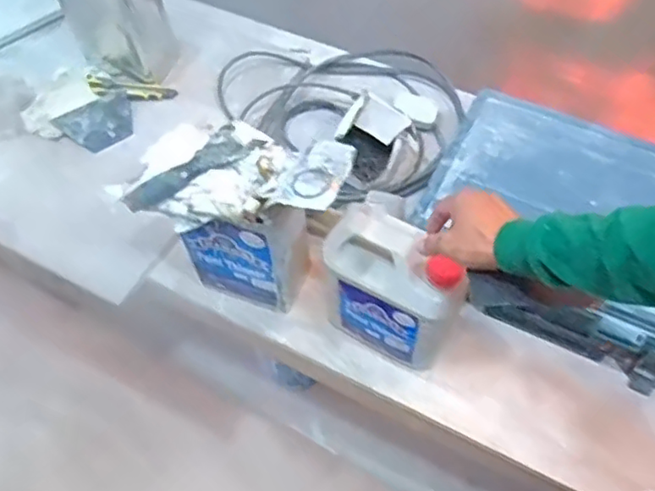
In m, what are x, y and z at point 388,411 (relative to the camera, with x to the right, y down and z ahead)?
(0.096, 0.260, 0.979)

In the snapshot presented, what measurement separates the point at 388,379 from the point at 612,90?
0.738 metres

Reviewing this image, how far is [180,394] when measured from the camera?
61.58 inches

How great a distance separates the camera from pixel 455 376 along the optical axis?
92.7cm

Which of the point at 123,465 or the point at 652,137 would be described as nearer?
the point at 652,137

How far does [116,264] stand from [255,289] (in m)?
0.244

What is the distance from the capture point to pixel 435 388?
35.90 inches

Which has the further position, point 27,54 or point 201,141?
point 27,54

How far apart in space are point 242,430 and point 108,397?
363mm

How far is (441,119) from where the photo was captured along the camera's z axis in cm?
118.9

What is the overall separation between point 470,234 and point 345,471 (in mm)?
1041

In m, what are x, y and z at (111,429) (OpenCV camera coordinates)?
(-0.537, 0.457, 1.548)

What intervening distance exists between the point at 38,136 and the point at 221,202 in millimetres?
577

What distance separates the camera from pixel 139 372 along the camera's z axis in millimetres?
1609

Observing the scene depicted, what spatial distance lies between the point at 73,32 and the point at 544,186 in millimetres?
947

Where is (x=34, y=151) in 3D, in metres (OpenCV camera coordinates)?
(-0.531, -0.169, 1.130)

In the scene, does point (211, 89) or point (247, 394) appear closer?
point (211, 89)

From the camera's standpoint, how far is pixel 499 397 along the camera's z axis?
2.984ft

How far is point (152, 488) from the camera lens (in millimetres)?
1446

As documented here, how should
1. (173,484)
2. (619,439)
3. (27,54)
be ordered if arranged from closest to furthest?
(619,439)
(27,54)
(173,484)

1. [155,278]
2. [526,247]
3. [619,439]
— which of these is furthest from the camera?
[155,278]

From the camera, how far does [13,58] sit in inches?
49.96

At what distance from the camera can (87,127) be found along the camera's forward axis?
46.52 inches
